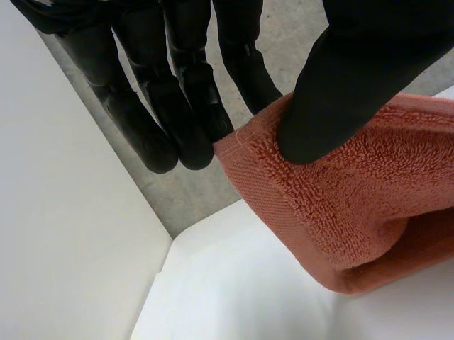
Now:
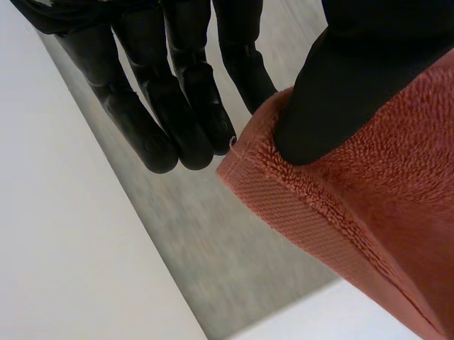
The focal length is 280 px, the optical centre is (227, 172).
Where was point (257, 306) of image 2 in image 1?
[213, 194]
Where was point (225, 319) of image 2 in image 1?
[181, 209]
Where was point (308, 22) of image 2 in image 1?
out of view
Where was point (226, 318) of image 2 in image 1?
[182, 207]
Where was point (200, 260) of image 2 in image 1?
hidden
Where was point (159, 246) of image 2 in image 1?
[106, 134]
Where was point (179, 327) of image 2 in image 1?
[129, 210]
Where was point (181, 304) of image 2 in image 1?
[132, 192]
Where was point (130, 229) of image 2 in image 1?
[67, 109]
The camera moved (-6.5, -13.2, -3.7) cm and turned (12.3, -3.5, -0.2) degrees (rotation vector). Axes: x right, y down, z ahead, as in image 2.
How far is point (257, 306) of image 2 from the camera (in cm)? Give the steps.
Match in image 1: (213, 194)
Lens distortion: small
Corrected for the turn = (213, 194) rotated by (-12.3, 3.5, 0.2) degrees = (230, 256)
Shift in y = 256 - 306 = -50 px
Pixels from centre = 256 - 172 = 84 px
Depth = (focal length * move down - pixels from centre * move ahead) / shift = (280 * (-13.2) - 84 * (-3.7)) / (-50) = (-3696 - (-310.8)) / (-50) = -3385.2 / (-50) = 67.7 cm
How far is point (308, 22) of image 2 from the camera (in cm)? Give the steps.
Match in image 1: out of view, so can't triangulate
Depth ~ 69.0 cm
